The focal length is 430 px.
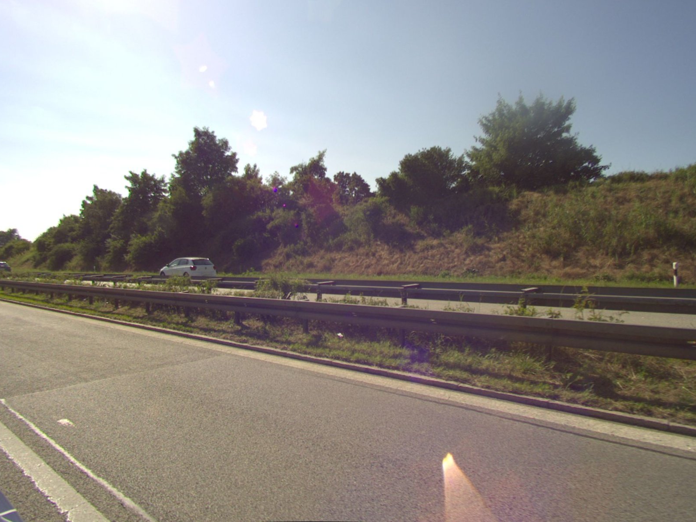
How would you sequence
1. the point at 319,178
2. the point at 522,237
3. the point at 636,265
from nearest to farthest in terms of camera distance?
the point at 636,265, the point at 522,237, the point at 319,178

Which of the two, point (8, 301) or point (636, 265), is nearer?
point (8, 301)

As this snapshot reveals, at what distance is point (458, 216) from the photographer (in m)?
30.0

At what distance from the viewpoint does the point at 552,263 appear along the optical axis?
22877 mm

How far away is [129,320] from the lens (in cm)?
1060

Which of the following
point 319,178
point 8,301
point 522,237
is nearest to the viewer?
point 8,301

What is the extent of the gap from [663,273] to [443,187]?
15330mm

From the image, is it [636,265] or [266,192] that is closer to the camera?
[636,265]

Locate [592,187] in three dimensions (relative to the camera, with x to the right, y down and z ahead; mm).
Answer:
(14423, -4253, 26856)

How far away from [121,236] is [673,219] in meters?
57.0

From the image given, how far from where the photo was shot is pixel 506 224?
27.2 m

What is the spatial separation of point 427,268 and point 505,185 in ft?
33.4

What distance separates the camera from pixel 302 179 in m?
44.4

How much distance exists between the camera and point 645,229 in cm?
2171

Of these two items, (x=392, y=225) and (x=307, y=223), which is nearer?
(x=392, y=225)

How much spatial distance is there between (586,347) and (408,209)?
28421 millimetres

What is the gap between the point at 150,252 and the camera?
47.7 meters

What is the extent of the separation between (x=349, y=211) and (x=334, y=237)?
3.48m

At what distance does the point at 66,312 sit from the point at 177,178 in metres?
42.9

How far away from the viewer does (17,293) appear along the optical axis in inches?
790

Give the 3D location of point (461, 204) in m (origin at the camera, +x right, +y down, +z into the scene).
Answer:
(7.71, -3.77, 30.28)

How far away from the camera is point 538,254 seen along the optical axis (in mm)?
23802

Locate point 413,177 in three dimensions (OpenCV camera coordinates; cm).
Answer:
(478, -599, 3247)
